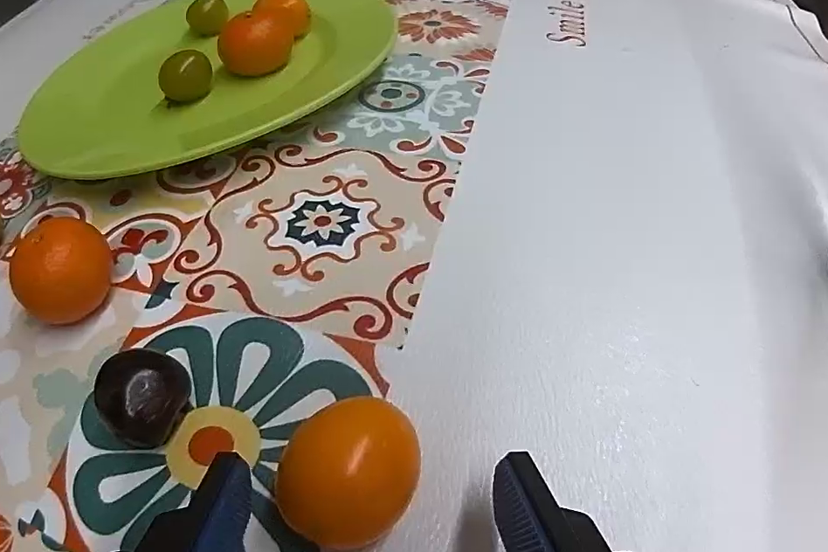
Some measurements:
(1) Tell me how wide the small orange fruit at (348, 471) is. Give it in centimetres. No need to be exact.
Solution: 3 cm, roughly.
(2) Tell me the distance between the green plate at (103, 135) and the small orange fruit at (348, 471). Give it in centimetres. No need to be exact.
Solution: The distance is about 22 cm.
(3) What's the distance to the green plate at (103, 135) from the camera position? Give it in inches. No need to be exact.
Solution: Estimated at 9 in.
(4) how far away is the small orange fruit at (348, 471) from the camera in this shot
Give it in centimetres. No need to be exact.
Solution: Depth: 11 cm.
